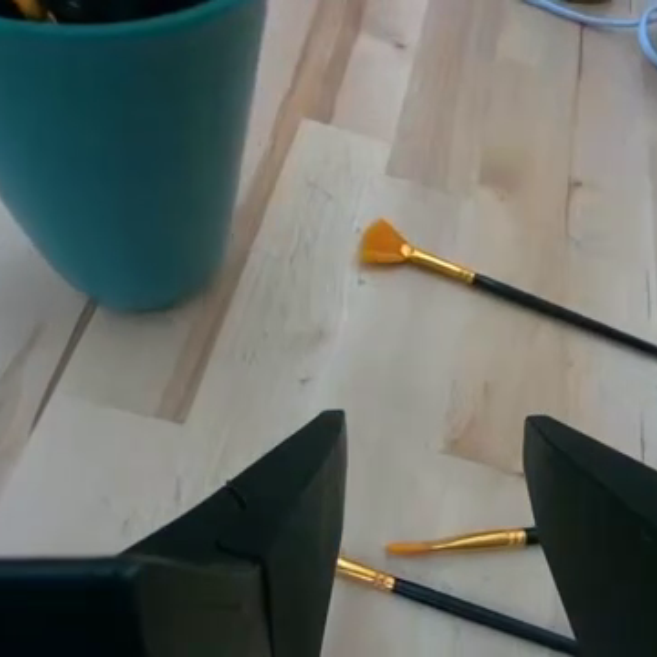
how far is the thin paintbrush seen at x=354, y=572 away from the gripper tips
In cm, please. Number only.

9.3

